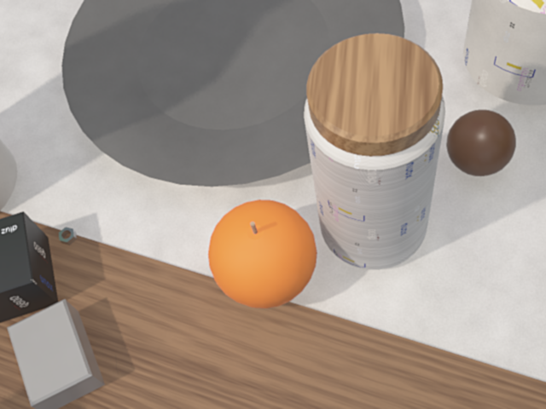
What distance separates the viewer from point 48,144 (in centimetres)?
48.8

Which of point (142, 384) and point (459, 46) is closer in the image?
point (142, 384)

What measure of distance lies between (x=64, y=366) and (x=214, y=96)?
205mm

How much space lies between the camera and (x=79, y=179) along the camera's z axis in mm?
471

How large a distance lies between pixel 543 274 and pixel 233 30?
268 mm

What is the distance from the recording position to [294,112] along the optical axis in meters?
0.47

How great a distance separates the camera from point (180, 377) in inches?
15.66

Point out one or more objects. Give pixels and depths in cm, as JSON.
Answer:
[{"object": "jar", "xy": [374, 146], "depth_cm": 29.8}, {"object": "nut", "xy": [65, 233], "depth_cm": 44.7}, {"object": "block", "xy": [55, 356], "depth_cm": 38.7}, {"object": "ball", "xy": [481, 142], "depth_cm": 40.5}]

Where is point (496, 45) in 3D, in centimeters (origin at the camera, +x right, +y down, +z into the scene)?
(13.2, -9.3, 41.8)

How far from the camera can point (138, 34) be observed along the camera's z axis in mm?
518

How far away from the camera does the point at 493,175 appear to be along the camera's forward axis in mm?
435

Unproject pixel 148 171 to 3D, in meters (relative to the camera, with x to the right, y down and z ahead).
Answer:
(-0.078, -0.021, 0.446)

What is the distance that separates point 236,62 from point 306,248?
0.18m

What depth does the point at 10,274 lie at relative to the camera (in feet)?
1.30

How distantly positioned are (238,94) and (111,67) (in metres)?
0.10

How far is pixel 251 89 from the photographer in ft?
1.58

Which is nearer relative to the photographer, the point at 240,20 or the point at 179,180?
the point at 179,180

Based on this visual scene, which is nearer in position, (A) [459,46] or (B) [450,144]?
(B) [450,144]
